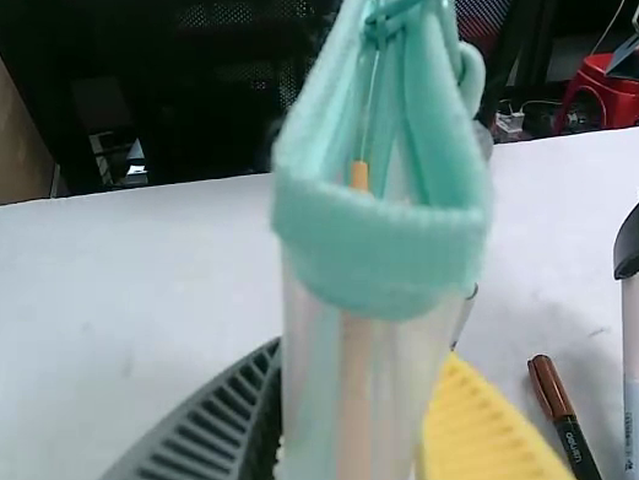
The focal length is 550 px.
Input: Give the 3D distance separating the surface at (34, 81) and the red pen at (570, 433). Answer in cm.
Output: about 141.6 cm
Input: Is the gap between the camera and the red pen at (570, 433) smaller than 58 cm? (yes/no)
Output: yes
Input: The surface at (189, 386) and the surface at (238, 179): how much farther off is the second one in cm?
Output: about 18.4 cm
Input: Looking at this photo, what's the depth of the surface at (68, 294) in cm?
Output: about 38.5 cm
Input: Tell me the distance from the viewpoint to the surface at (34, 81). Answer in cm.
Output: about 134.2 cm
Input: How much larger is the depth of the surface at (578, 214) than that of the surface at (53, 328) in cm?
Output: about 8.0 cm
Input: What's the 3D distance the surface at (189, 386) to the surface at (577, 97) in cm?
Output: about 161.8 cm
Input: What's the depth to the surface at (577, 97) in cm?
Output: about 161.3 cm
